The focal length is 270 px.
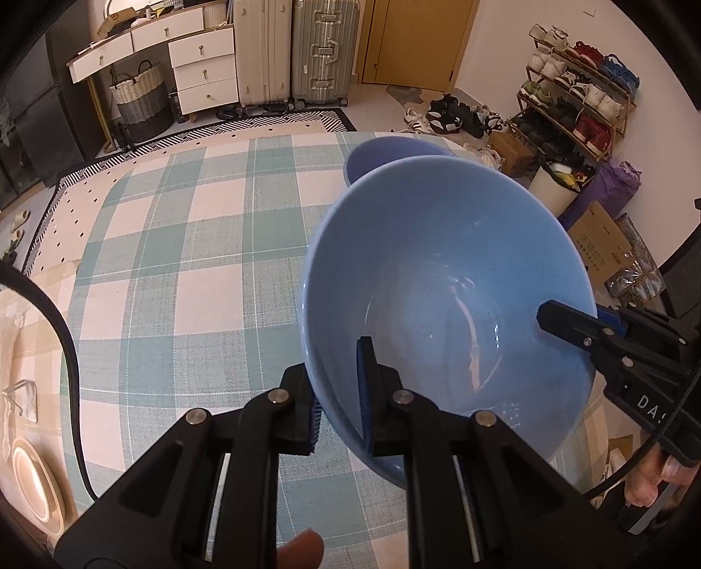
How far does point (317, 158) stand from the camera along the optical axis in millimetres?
471

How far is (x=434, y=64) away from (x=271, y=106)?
5.809ft

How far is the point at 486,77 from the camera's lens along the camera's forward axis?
1.80m

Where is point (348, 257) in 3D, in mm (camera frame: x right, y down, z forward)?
(3, -9, 142)

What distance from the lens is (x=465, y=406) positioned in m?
0.16

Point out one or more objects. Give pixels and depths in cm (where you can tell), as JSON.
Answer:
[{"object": "green-and-white checked cloth", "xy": [184, 272], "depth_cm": 32.1}, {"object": "shoe rack", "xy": [578, 88]}, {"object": "large light-blue bowl", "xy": [447, 280], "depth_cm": 18.8}, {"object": "cream plate", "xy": [35, 482]}]

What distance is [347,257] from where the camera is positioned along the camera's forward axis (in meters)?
0.14

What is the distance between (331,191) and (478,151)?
1.52 meters

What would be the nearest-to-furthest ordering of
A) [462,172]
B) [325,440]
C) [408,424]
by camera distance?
[408,424], [462,172], [325,440]

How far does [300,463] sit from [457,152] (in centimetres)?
66.3

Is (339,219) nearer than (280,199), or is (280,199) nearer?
(339,219)

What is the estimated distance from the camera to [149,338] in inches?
10.51

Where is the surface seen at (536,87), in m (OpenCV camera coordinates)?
(1.375, -1.340, 1.184)

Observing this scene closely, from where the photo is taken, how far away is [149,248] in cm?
33.3

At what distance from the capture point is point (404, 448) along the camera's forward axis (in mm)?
64

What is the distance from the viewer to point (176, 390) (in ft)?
0.79

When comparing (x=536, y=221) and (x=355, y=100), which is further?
(x=355, y=100)
